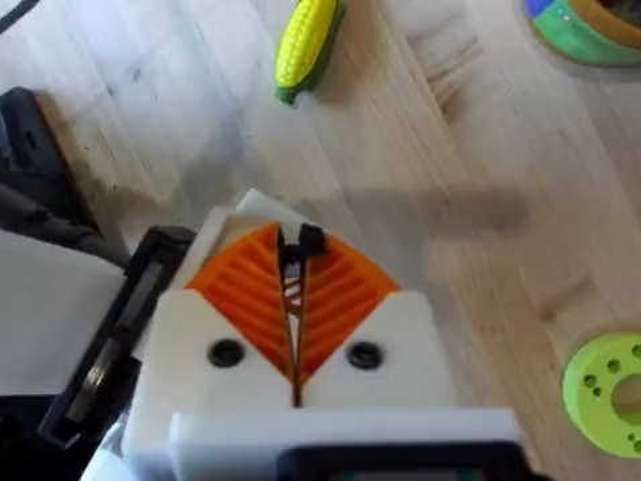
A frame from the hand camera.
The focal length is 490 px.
Query: Please tell me the depth of the spot at pixel (x=26, y=91) as seen from the camera.
[1] 28.4 in
[2] 15.6 in
Result: 2
Query: What's the distance to the spot at pixel (x=10, y=259) from the camera position?
[1] 6.2 in
[2] 2.8 in
Result: 1
Query: Give me the range from the camera to the spot at pixel (x=35, y=243).
[1] 2.3 in
[2] 6.5 in
[3] 3.3 in
[4] 4.6 in
Result: 2
